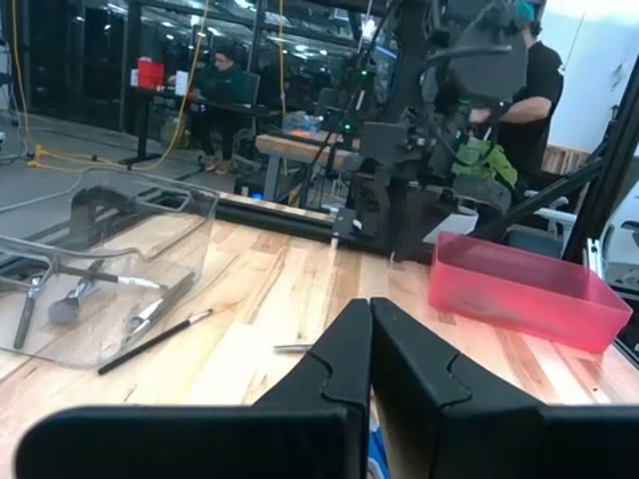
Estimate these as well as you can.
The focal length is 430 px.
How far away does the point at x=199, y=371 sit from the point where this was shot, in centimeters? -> 39.8 cm
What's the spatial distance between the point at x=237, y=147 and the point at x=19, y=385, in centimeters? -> 416.6 cm
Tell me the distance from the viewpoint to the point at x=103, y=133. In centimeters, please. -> 471.3 cm
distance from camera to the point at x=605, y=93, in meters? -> 3.695 m
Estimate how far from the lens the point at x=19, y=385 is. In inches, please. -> 13.5 in
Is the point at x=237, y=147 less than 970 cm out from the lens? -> yes
